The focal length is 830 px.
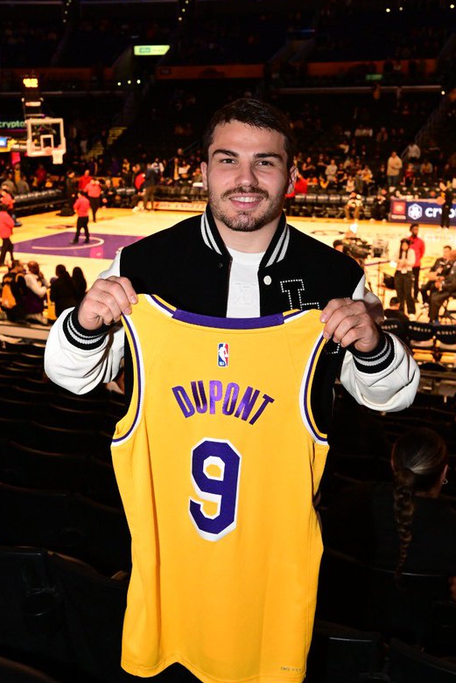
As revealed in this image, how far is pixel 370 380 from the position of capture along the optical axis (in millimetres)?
2531

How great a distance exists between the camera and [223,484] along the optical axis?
240cm

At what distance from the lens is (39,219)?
28.0 m

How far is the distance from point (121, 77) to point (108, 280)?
4450 centimetres

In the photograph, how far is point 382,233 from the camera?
23.9m

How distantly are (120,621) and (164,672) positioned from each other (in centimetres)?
28

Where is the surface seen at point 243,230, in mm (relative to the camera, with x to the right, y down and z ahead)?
(47, -336, 2517)

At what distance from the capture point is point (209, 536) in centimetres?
242

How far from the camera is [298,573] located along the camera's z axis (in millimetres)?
2385

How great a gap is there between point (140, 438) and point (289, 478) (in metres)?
0.45

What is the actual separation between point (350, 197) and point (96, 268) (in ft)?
37.2

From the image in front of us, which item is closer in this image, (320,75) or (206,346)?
(206,346)

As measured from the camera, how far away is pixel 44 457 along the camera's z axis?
205 inches

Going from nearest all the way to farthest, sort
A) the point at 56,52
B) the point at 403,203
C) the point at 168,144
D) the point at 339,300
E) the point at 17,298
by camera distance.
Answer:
the point at 339,300 < the point at 17,298 < the point at 403,203 < the point at 168,144 < the point at 56,52

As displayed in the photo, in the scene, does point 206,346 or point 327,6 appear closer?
point 206,346

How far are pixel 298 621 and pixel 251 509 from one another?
349 mm

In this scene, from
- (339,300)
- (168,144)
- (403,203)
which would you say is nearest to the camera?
(339,300)

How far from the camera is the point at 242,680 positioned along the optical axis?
97.7 inches

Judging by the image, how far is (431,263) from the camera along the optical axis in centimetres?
1923

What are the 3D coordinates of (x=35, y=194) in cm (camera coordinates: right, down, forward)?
(-681, -520, 2934)

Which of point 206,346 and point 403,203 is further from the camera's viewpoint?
point 403,203

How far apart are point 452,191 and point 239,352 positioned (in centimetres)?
2508

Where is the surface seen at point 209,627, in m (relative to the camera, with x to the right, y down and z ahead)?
(-0.05, 0.86, 2.46)
